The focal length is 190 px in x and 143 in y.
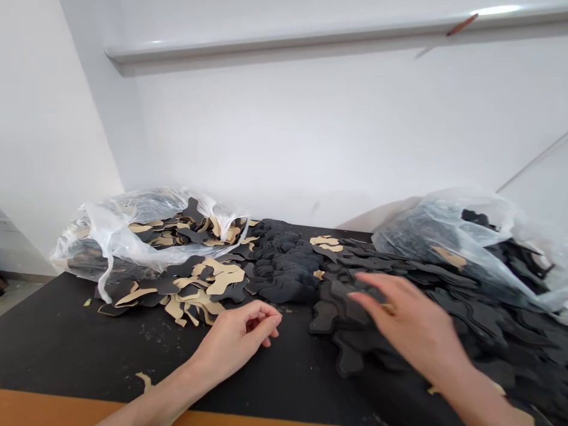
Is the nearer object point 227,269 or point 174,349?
point 174,349

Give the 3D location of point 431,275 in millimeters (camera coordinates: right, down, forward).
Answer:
(292, 169, 433)

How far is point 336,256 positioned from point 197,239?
35.6 centimetres

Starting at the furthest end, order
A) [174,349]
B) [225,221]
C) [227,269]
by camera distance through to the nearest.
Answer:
[225,221] → [227,269] → [174,349]

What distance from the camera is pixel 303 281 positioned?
1.258 feet

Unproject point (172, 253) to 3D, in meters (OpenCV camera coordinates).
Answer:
(-0.224, 0.109, 0.344)

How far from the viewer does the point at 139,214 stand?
0.331 metres

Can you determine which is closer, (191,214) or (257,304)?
(257,304)

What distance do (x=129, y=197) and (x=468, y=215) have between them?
82.7cm

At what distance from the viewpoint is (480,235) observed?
0.494 meters

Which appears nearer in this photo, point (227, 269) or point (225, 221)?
point (227, 269)

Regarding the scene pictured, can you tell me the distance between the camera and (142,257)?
0.291 m

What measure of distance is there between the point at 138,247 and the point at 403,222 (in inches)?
25.04

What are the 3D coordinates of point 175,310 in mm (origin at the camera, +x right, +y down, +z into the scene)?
(-179, 214, 280)

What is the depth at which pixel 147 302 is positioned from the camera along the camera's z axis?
28.6 centimetres

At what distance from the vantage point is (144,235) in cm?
32.9

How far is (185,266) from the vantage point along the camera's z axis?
14.40 inches

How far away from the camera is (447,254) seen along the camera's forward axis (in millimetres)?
481

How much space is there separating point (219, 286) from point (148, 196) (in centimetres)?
32.0

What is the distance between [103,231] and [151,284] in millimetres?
150

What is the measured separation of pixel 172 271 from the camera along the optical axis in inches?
13.48

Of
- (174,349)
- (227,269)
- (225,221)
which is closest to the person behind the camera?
(174,349)

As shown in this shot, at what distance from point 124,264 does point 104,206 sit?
15.9 centimetres
